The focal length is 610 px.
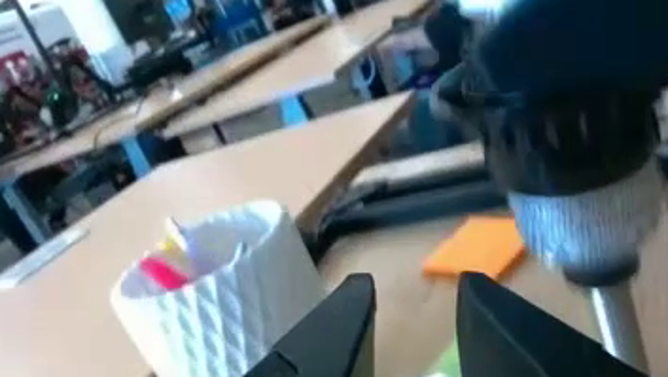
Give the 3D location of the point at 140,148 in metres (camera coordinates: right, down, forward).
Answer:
(-0.779, -0.161, 2.533)

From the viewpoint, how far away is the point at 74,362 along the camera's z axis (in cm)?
64.3

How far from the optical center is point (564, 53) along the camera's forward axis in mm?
116

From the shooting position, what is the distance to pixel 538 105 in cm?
12.2

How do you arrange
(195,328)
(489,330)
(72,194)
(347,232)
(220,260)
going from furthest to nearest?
1. (72,194)
2. (347,232)
3. (220,260)
4. (195,328)
5. (489,330)

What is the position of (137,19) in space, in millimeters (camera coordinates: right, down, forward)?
(-1271, -1094, 4054)

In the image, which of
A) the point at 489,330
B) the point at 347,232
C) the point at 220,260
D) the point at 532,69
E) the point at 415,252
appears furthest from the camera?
the point at 347,232

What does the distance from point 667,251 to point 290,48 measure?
2770 mm

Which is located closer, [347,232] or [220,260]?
[220,260]

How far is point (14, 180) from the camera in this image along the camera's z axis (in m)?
3.030

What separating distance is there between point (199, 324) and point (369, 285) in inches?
10.76

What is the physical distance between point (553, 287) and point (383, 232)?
22.1cm

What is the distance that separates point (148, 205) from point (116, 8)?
3.218 m

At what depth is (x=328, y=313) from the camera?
85 millimetres

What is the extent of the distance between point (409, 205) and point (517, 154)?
45.4 centimetres

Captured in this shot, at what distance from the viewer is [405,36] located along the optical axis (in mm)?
2075

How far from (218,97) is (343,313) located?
2.432m

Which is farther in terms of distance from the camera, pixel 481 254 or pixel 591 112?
pixel 481 254

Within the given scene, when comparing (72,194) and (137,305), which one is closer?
(137,305)

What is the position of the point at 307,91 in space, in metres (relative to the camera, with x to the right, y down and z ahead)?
(-0.086, -0.326, 2.088)

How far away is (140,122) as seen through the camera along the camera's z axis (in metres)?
2.445

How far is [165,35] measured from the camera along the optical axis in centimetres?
414.3

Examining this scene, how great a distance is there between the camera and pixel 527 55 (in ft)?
0.386
